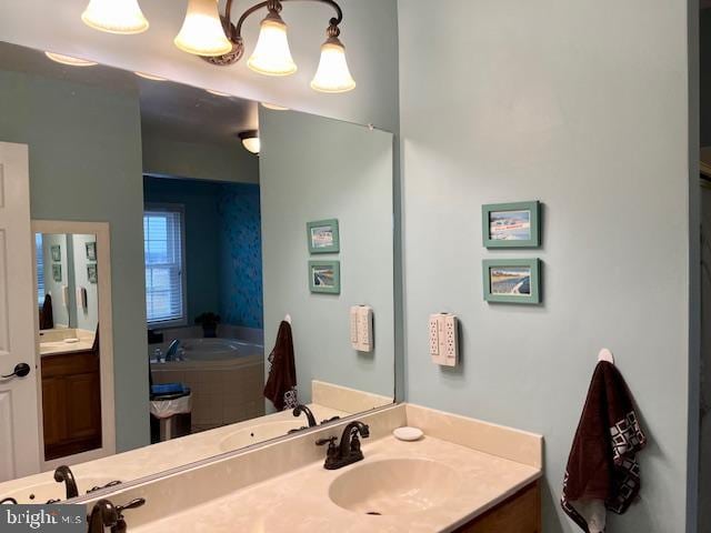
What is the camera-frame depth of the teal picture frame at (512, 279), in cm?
171.0
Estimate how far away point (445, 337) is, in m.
1.880
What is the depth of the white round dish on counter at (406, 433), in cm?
193.1
